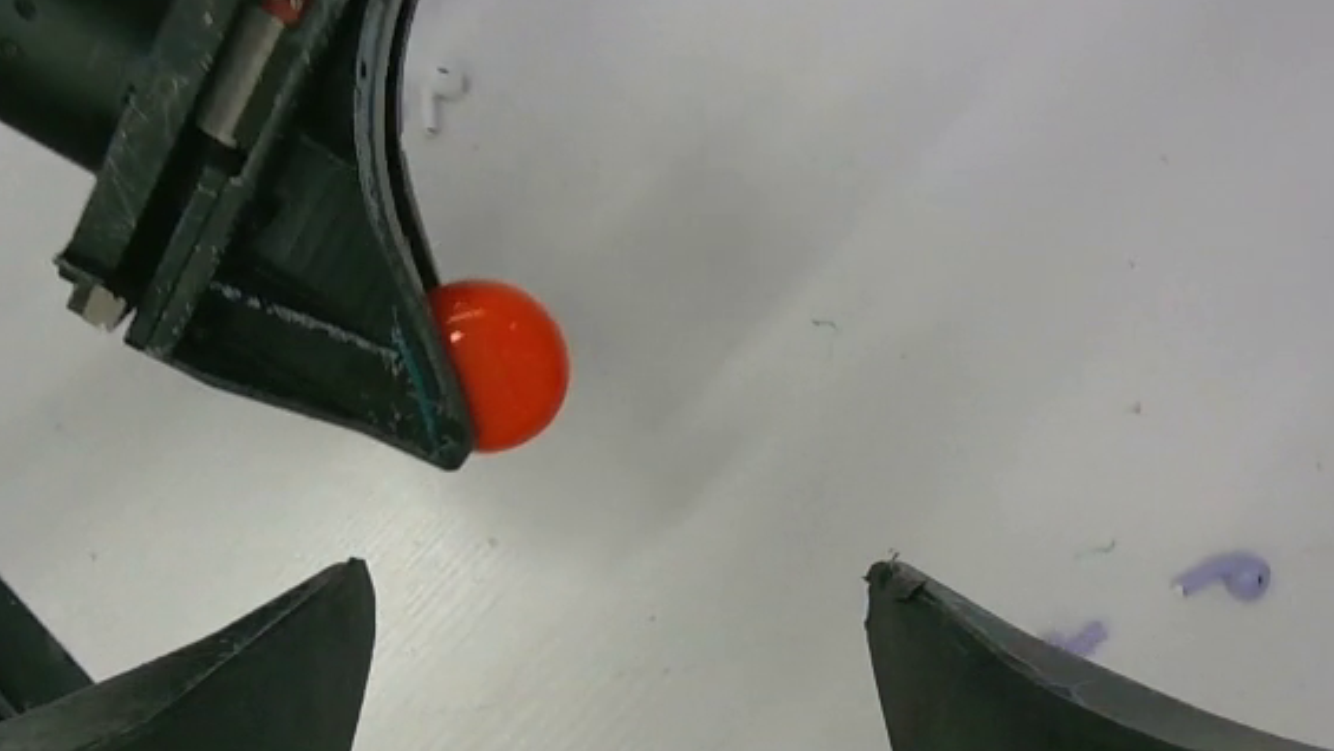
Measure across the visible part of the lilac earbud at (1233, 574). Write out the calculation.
Physical span ≈ 2.9 cm
Edges: (1188, 569), (1270, 579)
Apparent span = sqrt((1270 - 1188)^2 + (579 - 569)^2) = 83 px
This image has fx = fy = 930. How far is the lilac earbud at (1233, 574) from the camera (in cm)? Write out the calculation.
Distance = focal length * physical span / apparent span = 930 * 2.9 / 83 = 32.5 cm
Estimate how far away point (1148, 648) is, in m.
0.343
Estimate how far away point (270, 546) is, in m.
0.372
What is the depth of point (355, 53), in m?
0.186
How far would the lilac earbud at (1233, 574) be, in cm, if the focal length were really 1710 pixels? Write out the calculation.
Distance = focal length * physical span / apparent span = 1710 * 2.9 / 83 = 59.7 cm
